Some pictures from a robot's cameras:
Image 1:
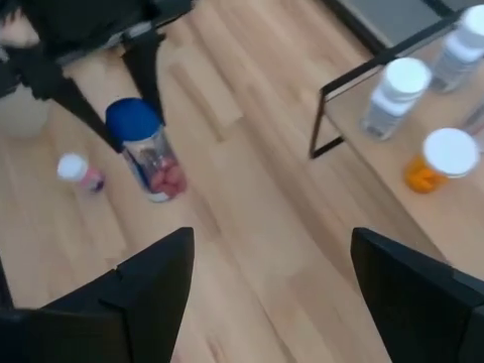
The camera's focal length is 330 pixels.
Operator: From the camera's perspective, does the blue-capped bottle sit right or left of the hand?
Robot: left
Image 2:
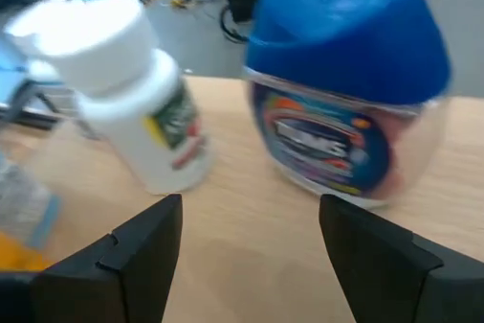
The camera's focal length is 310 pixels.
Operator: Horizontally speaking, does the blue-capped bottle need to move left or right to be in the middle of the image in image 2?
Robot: left
